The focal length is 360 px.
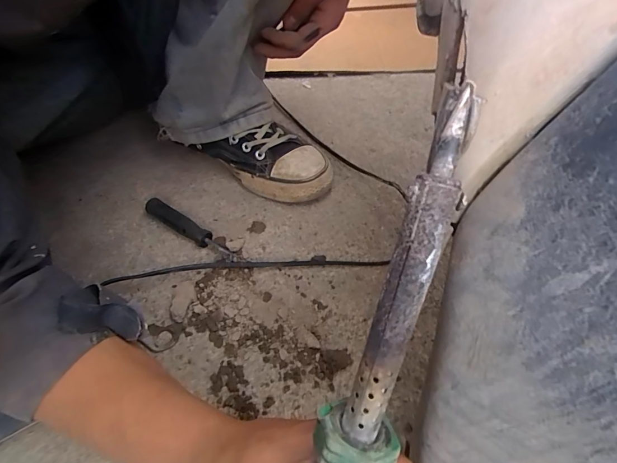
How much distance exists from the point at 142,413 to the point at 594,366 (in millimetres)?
194

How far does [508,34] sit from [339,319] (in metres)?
0.274

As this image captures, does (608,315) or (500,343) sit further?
(500,343)

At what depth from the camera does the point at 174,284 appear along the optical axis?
0.352m

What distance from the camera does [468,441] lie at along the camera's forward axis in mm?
133

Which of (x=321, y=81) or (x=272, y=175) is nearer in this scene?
(x=272, y=175)

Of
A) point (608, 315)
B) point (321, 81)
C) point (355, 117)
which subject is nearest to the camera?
point (608, 315)

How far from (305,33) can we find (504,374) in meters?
0.390

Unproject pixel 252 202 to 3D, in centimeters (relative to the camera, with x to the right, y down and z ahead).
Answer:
(-7.0, -3.6, 43.4)

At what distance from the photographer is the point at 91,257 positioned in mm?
372

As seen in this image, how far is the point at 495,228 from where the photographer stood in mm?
110

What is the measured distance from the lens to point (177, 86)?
14.93 inches

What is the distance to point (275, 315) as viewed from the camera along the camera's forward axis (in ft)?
1.078

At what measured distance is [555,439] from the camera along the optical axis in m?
0.109

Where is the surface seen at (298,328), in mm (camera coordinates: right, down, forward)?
(-10, 86, 321)

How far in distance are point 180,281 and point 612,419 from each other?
32.9 centimetres

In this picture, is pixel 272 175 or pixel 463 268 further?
pixel 272 175

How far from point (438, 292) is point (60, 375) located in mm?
318

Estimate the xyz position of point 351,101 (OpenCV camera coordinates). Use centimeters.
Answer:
(6.8, -21.3, 60.3)

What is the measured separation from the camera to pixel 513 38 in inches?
3.73

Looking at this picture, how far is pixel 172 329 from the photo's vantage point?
31.6 centimetres

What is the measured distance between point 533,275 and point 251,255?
0.984 ft

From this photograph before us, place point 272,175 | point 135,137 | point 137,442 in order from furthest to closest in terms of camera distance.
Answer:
point 135,137, point 272,175, point 137,442
